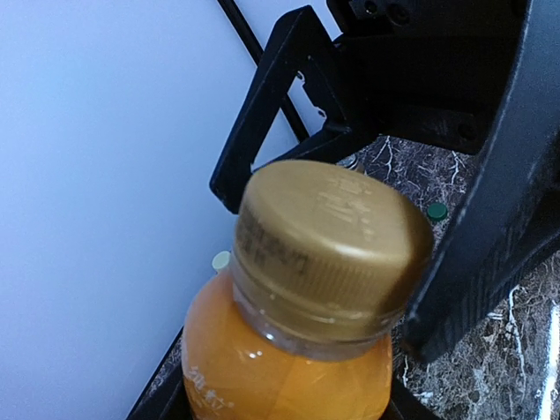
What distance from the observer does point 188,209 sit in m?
0.68

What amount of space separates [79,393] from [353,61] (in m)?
0.69

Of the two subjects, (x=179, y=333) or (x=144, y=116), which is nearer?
(x=144, y=116)

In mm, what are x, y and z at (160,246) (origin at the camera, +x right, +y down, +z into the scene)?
(-259, 79, 617)

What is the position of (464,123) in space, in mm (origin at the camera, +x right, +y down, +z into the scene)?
(68, -32, 94)

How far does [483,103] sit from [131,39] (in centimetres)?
69.4

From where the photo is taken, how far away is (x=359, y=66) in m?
0.12

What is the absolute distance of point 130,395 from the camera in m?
0.53

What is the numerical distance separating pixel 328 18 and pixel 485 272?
2.722 ft

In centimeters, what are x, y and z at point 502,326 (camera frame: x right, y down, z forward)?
(31.5, 16.4, 32.6)

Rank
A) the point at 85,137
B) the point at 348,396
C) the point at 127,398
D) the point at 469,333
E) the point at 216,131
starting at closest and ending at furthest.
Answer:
the point at 348,396 → the point at 469,333 → the point at 85,137 → the point at 127,398 → the point at 216,131

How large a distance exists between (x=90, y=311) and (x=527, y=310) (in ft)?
2.44

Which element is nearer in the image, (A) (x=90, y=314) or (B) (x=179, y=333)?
(A) (x=90, y=314)

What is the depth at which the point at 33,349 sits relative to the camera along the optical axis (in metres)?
0.38

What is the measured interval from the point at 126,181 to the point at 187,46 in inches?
14.73

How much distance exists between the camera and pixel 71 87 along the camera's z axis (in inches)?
17.78

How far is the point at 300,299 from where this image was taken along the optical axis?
48mm

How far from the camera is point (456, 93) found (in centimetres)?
8.9

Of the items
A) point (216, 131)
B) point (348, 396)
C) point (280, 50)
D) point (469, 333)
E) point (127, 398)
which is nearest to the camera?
point (348, 396)

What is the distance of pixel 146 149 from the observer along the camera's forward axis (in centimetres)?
59.2

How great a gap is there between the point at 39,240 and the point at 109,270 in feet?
0.51

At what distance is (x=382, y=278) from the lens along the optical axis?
0.153 feet

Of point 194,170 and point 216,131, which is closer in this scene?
point 194,170
